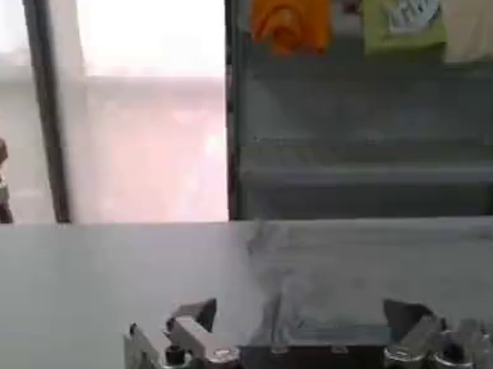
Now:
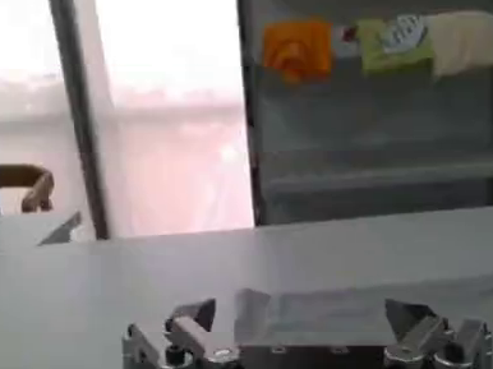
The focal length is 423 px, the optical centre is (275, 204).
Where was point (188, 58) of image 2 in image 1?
[170, 27]
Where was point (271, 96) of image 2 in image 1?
[258, 76]
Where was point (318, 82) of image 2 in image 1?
[312, 65]
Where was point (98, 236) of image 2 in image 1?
[58, 219]
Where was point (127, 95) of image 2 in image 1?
[99, 63]
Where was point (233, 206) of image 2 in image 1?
[209, 195]
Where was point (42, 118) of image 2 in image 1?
[1, 81]
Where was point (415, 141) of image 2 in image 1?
[413, 139]
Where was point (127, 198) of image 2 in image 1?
[92, 178]
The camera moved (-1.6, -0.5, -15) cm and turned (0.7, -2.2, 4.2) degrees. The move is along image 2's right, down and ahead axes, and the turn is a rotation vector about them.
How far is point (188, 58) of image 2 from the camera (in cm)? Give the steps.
Match in image 1: (170, 27)
Lens distortion: small
With the camera's turn undone = (170, 27) rotated by (-0.7, 2.2, -4.2) degrees = (175, 42)
Disparity in y = 42 - 58 = -16 px
Pixels from centre = 42 - 204 = -162 px
Depth = (focal length × move down - pixels from centre × move ahead) / disparity = (423 × (-0.5) - (-162) × (-15)) / (-16) = (-211.5 - 2430) / (-16) = -2641.5 / (-16) = 165.1 cm
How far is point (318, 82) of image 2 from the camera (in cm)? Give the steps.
Match in image 1: (312, 65)
Lens distortion: small
With the camera's turn undone = (312, 65) rotated by (-0.7, 2.2, -4.2) degrees = (318, 67)
Disparity in y = 67 - 82 = -15 px
Pixels from centre = 67 - 204 = -137 px
Depth = (focal length × move down - pixels from centre × move ahead) / disparity = (423 × (-0.5) - (-137) × (-15)) / (-15) = (-211.5 - 2055) / (-15) = -2266.5 / (-15) = 151.1 cm
